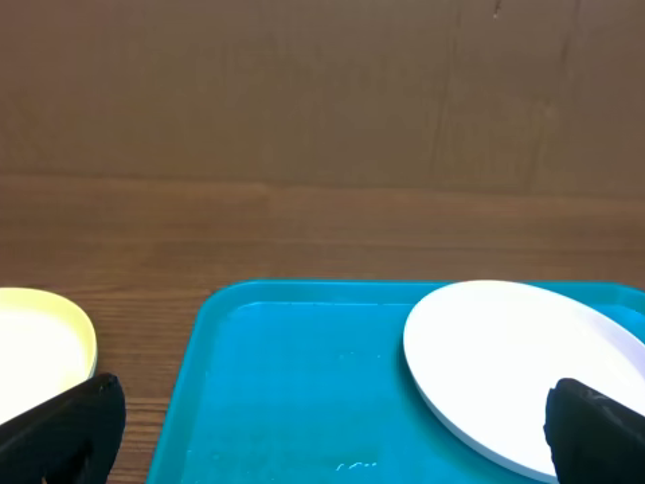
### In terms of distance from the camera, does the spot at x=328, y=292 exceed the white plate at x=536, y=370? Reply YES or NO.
YES

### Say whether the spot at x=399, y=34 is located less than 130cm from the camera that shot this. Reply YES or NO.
YES

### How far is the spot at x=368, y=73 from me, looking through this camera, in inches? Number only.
21.7

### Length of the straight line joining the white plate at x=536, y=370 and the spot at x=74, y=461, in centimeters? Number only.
31.7

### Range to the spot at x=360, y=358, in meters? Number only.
0.330

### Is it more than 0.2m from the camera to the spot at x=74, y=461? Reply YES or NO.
NO

